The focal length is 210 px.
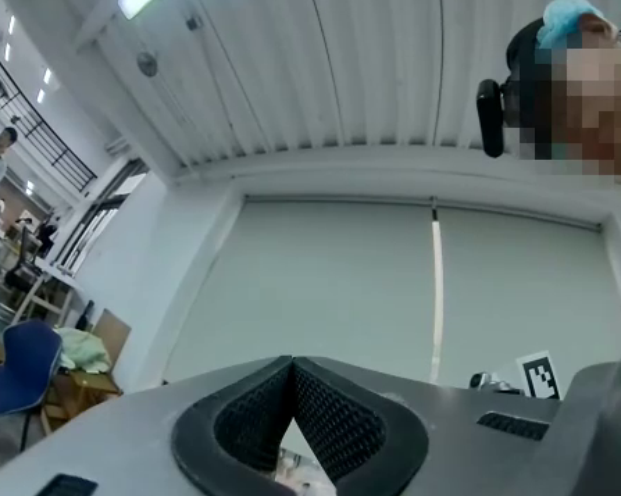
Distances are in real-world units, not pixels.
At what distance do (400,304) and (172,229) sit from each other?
2.061 metres

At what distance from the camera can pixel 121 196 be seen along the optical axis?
3.468 meters

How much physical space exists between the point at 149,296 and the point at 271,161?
1.602 metres

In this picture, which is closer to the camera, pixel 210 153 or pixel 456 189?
pixel 456 189

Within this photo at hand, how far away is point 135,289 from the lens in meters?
1.501

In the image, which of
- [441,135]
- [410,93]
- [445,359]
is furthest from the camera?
[441,135]

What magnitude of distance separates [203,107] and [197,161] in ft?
2.585

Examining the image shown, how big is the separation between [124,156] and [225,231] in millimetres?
6812

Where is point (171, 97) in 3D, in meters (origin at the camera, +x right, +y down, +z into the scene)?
(-1.283, -1.459, 1.516)

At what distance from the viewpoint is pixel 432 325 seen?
1097mm

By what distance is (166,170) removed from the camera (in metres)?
2.167

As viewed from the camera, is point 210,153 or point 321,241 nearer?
point 321,241

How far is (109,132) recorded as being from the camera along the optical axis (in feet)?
14.829

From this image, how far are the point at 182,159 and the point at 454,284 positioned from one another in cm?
293.9

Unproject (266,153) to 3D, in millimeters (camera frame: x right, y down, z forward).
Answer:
(-425, -940, 1957)

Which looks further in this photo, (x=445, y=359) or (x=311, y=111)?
(x=311, y=111)

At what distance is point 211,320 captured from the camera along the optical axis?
4.598 ft

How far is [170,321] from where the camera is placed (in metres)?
1.318

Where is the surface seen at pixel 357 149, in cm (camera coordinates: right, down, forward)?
(40.0, -81.7, 166.3)

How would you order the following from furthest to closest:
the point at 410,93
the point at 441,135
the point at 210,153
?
1. the point at 210,153
2. the point at 441,135
3. the point at 410,93

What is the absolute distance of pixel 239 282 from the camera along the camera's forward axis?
60.59 inches

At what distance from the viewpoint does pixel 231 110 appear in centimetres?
159.2

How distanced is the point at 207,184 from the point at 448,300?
2435mm
